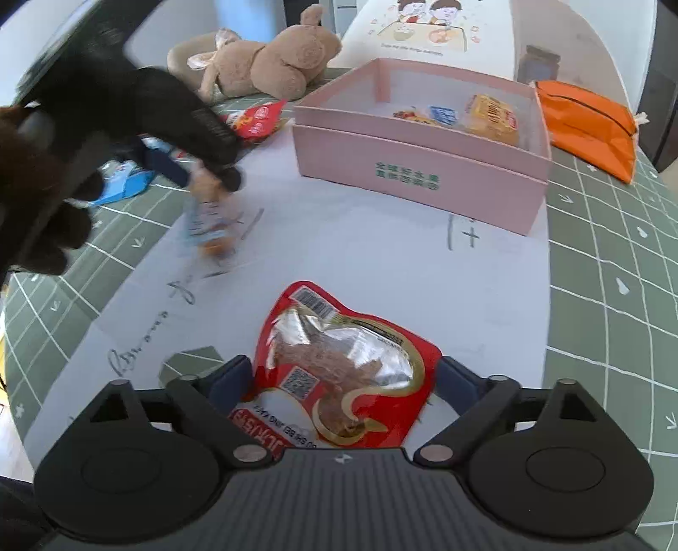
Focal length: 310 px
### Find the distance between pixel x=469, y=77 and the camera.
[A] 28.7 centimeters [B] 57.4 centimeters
[A]

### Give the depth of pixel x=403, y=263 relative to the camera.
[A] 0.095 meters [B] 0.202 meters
[B]

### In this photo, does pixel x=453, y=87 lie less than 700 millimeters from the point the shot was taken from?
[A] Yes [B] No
[A]

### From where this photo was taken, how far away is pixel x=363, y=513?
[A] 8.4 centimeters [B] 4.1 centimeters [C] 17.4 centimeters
[B]

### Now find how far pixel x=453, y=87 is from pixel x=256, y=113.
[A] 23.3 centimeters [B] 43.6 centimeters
[A]

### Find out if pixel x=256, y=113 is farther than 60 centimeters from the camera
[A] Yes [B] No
[B]

